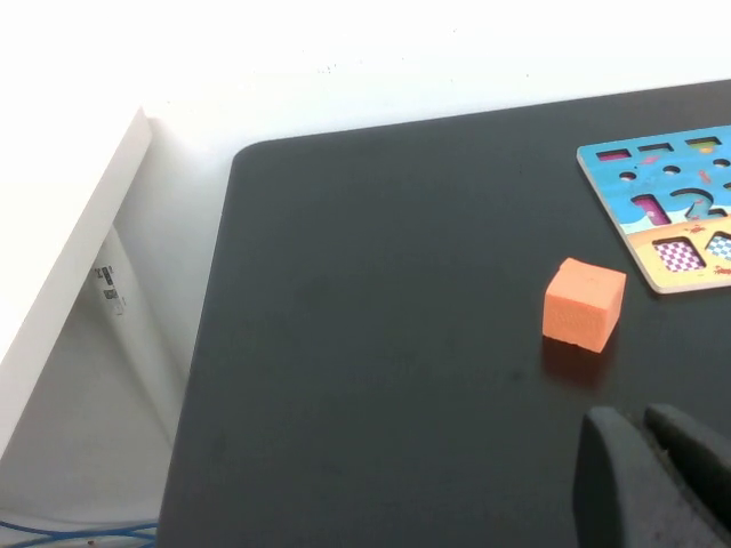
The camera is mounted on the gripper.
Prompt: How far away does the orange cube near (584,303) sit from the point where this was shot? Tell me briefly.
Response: 411 millimeters.

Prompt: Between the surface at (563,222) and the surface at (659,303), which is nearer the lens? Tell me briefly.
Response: The surface at (659,303), by the look of it.

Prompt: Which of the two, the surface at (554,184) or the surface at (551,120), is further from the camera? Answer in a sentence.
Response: The surface at (551,120) lies farther out.

